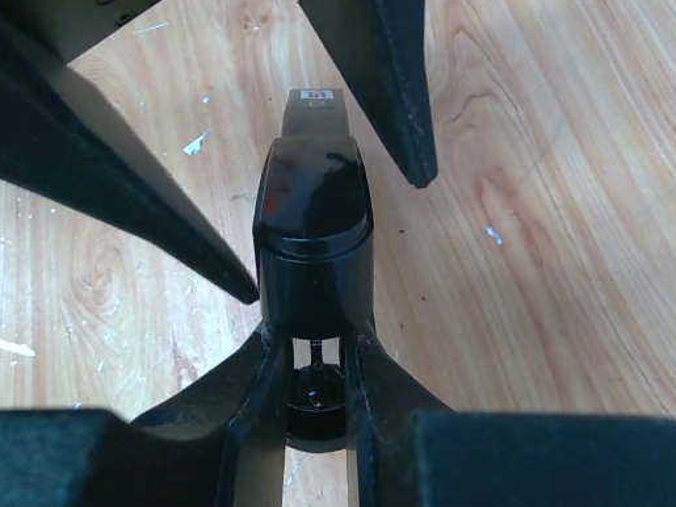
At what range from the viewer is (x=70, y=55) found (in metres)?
0.130

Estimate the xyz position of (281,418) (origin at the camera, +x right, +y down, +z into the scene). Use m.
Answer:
(-0.012, 0.036, 0.112)

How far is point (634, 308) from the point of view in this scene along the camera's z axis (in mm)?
198

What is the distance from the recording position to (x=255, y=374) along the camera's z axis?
9.6 cm

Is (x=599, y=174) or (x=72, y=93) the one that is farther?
(x=599, y=174)

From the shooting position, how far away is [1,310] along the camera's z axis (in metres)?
0.265

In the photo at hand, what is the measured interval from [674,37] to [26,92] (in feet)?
0.863

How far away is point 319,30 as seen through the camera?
13.5cm

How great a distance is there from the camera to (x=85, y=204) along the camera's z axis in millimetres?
94

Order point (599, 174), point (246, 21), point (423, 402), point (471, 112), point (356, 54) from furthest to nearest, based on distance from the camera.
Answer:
point (246, 21), point (471, 112), point (599, 174), point (356, 54), point (423, 402)

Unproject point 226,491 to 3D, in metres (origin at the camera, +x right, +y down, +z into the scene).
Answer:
(-0.013, 0.029, 0.061)

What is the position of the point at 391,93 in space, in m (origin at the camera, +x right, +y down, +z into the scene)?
(0.012, -0.036, 0.116)

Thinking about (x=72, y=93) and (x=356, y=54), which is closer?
(x=72, y=93)

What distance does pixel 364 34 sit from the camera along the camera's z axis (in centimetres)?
10.9

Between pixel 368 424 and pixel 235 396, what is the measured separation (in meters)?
0.026

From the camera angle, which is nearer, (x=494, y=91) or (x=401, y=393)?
(x=401, y=393)

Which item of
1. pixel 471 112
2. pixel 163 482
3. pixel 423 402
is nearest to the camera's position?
pixel 163 482

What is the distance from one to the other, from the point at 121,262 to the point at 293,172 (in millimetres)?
165

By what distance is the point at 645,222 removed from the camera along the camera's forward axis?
8.15 inches

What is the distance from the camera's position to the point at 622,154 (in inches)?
8.60

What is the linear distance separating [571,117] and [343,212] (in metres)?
0.164

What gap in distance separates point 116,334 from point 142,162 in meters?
0.165

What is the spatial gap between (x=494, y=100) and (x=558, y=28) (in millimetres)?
50
